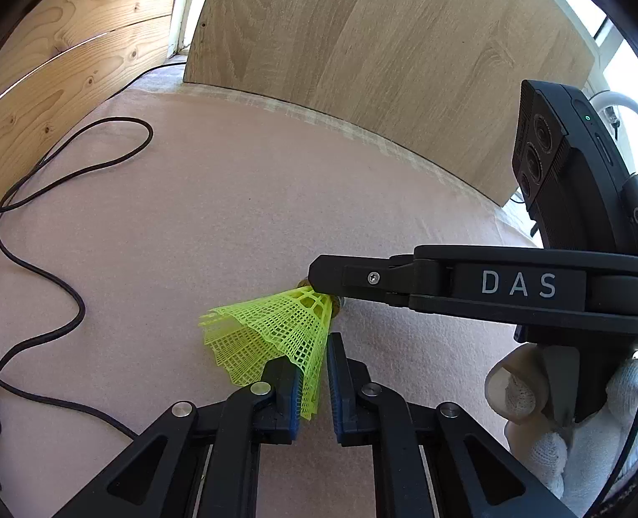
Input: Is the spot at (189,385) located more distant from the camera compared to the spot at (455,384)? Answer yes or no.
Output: no
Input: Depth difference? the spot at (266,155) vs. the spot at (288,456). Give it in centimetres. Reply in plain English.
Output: Seen from the camera, the spot at (266,155) lies further off than the spot at (288,456) by about 10.8 cm.
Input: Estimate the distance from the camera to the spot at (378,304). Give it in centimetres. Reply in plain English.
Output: From the viewpoint of this photo, the spot at (378,304) is 17.0 cm away.
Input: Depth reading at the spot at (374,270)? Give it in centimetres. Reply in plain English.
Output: The photo places the spot at (374,270) at a depth of 10.5 cm.
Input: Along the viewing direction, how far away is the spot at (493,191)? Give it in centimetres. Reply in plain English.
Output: The distance between the lens and the spot at (493,191) is 36.4 cm.
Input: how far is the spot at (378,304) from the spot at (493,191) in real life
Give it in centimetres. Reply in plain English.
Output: As the crow flies, the spot at (493,191) to the spot at (378,304) is 36.1 cm.
